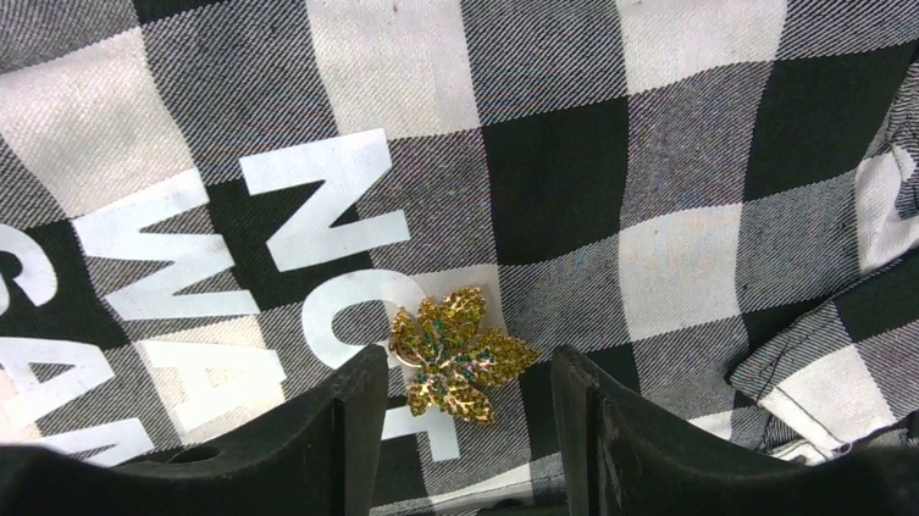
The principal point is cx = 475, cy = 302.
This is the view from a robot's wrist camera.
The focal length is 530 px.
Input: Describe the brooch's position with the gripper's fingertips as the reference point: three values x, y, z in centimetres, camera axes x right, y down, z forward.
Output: -0.1, 0.1, 0.1
